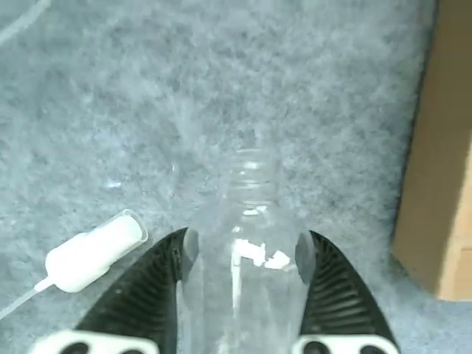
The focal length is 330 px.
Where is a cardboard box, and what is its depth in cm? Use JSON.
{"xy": [443, 147], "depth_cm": 12.8}
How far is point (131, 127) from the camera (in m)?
0.148
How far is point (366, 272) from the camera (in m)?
0.174
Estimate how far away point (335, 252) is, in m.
0.110
